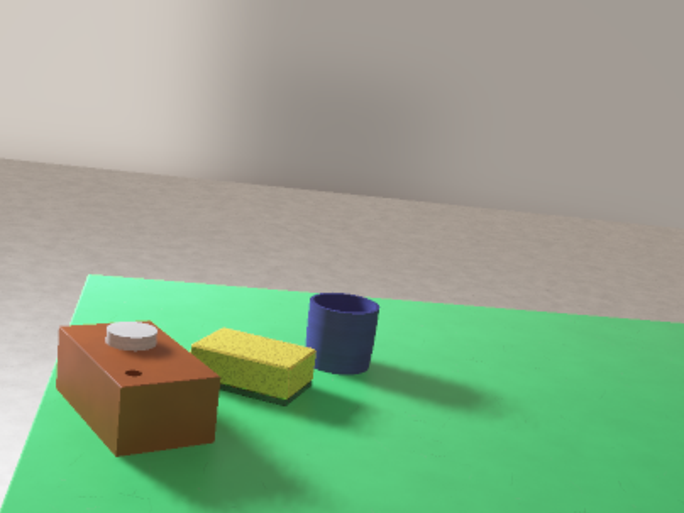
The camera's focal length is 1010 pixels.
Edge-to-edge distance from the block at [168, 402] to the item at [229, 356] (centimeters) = 3.5
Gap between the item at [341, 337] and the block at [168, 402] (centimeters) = 17.1
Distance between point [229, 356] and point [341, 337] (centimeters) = 12.9
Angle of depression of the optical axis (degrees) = 14
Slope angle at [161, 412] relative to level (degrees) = 90
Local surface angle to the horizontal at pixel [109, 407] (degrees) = 90
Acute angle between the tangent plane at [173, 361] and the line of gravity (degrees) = 90
